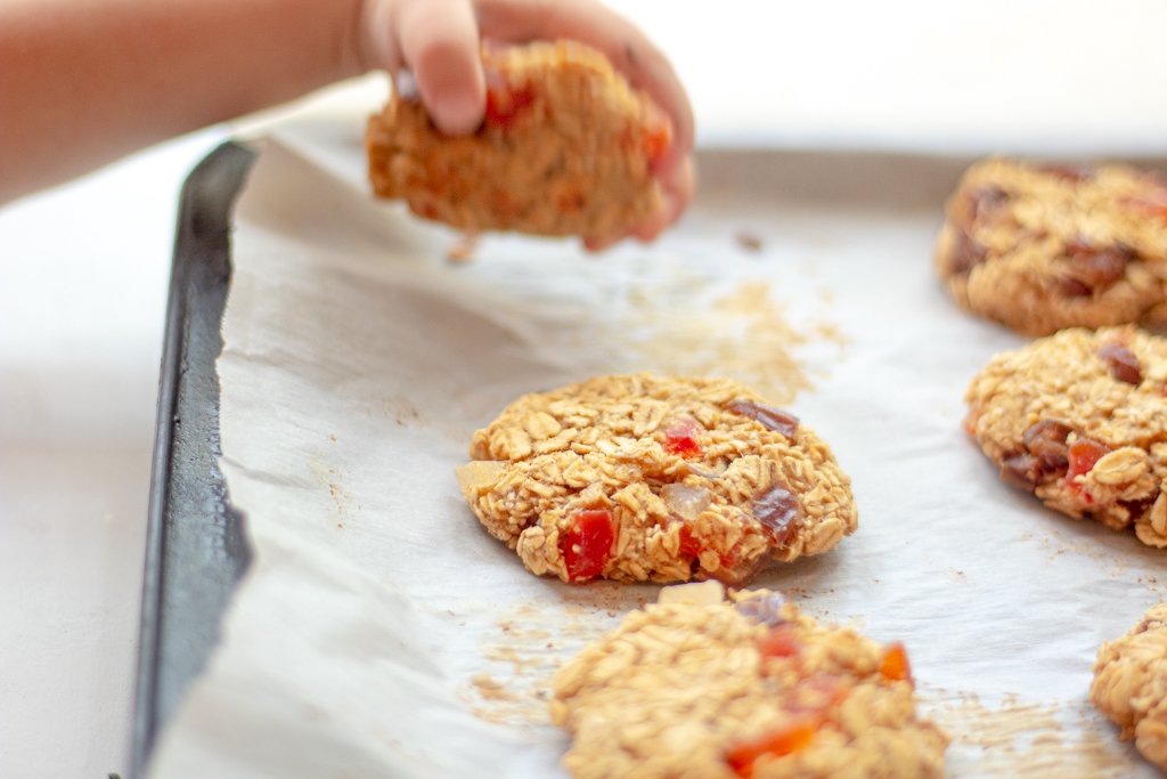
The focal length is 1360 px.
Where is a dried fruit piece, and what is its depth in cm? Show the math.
Location: (766, 416)
Opposite edges: (726, 403), (797, 428)
Apparent size = √((797 - 726)² + (428 - 403)²) = 75 px
Real size ≈ 1.5 cm
Depth = focal length × real size / apparent size = 1360 × 1.5 / 75 = 27.2 cm
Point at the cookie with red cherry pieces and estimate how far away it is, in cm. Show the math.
Location: (653, 483)
Opposite edges: (457, 472), (849, 493)
Apparent size = √((849 - 457)² + (493 - 472)²) = 393 px
Real size ≈ 7.2 cm
Depth = focal length × real size / apparent size = 1360 × 7.2 / 393 = 24.9 cm
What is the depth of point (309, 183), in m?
0.321
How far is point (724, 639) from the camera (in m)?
0.217
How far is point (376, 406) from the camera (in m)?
0.274
